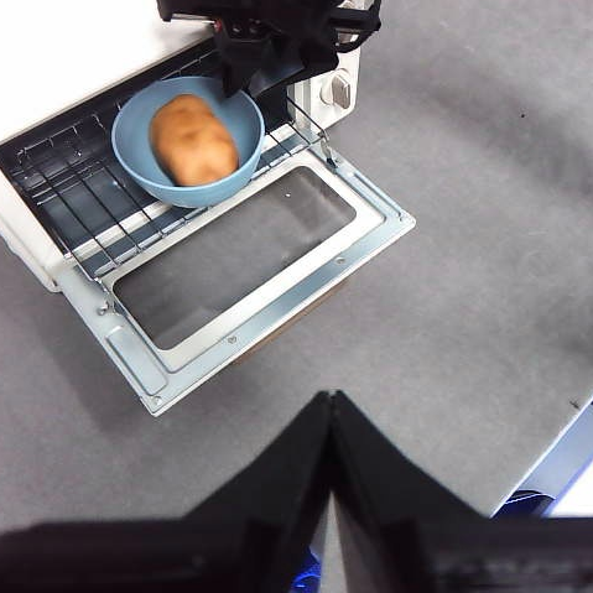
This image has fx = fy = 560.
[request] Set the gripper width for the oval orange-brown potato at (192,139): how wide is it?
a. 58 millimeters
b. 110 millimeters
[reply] a
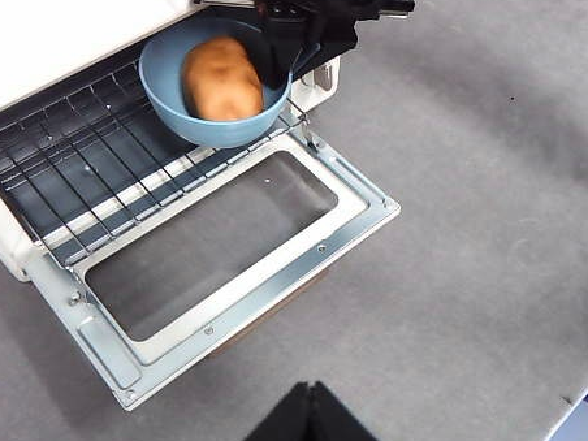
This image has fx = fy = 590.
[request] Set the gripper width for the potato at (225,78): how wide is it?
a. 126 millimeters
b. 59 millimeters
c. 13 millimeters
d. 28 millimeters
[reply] b
